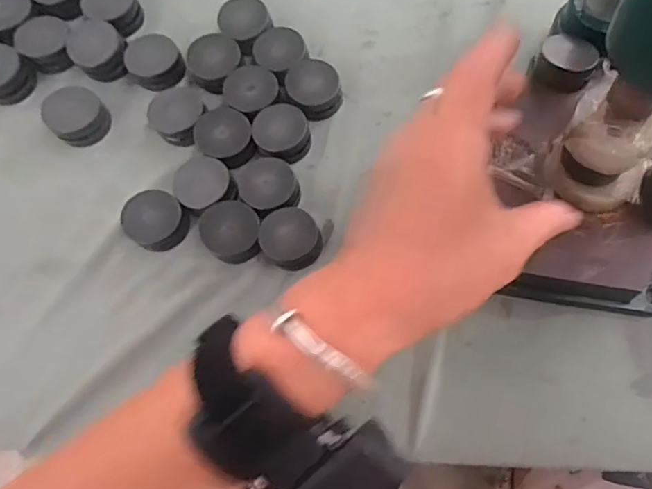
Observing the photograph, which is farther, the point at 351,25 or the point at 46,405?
the point at 351,25

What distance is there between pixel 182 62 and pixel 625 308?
31.5 cm

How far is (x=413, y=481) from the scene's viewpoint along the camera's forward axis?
86.5 cm

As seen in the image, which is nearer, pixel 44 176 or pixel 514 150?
pixel 514 150

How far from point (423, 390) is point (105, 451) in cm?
14.7

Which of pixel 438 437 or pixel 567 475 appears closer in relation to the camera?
pixel 438 437

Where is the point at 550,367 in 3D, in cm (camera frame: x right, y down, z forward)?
(12.5, 6.9, 25.6)

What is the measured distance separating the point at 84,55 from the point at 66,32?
0.02 m

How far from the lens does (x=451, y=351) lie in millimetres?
264

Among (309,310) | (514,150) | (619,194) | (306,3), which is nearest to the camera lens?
(309,310)

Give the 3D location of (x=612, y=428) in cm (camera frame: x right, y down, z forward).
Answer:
(15.3, 9.9, 23.7)

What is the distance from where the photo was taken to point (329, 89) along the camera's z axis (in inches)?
13.02

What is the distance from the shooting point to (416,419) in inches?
10.11

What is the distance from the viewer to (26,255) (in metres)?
0.33

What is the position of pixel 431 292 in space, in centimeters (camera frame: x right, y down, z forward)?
(4.1, 1.9, 18.7)

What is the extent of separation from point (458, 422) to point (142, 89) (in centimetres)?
29.1

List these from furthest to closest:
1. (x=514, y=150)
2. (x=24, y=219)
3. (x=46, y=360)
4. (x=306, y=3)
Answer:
(x=306, y=3) > (x=24, y=219) > (x=46, y=360) > (x=514, y=150)

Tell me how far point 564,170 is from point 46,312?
30.0 cm

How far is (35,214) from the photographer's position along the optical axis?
1.124ft

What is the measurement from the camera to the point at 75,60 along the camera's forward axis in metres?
0.37

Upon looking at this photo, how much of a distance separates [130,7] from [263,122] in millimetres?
137

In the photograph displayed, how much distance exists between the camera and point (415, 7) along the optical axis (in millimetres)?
364

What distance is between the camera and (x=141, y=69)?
36.0cm
